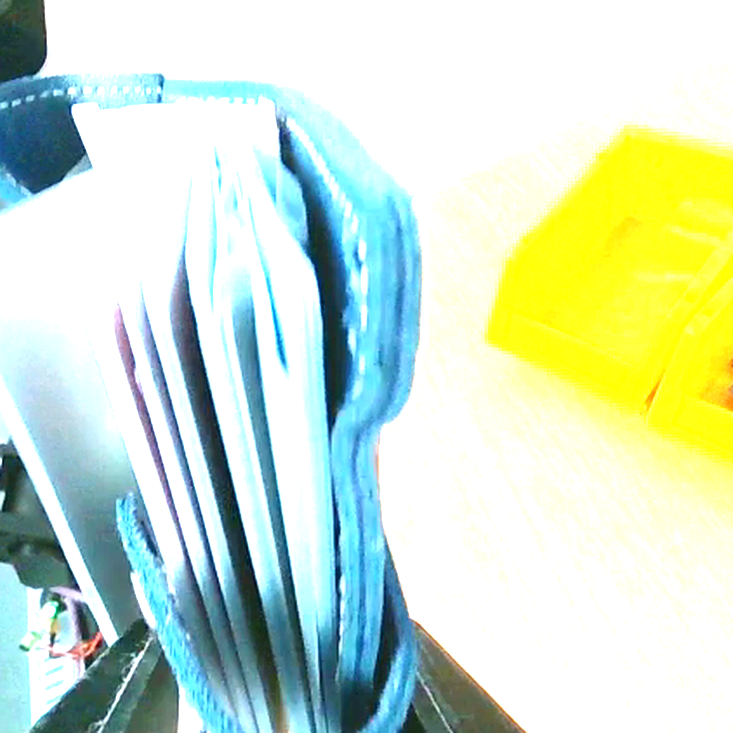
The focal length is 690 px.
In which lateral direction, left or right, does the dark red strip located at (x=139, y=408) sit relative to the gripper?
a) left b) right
a)
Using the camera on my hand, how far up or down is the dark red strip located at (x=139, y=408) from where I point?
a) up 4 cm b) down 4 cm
a)
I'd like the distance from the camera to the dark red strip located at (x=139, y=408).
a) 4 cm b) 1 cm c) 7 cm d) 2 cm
c)
